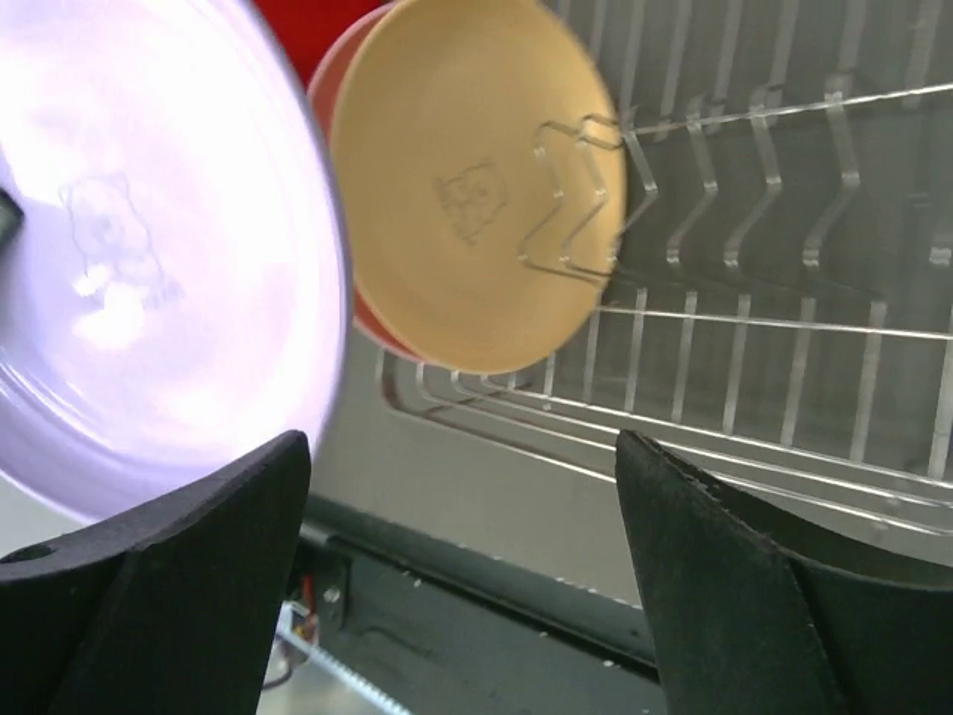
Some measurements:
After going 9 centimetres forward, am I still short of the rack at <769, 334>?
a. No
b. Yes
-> b. Yes
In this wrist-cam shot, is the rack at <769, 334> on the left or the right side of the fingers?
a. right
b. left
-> a. right
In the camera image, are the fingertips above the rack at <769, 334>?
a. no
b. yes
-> a. no
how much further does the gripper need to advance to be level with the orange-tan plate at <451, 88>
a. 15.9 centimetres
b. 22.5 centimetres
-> b. 22.5 centimetres
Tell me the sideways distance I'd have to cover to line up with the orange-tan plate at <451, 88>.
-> left 0.8 centimetres
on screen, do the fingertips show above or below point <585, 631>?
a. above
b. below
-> a. above
